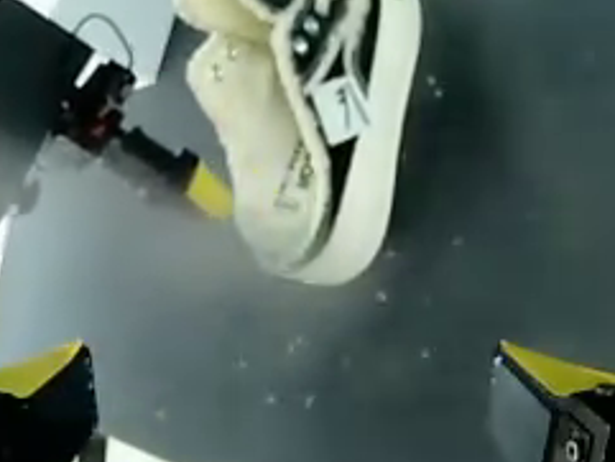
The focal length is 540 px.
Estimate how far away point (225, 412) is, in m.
0.351
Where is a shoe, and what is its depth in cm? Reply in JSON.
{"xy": [302, 70], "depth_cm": 29.4}
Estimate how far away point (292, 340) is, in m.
0.335
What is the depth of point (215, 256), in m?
0.412
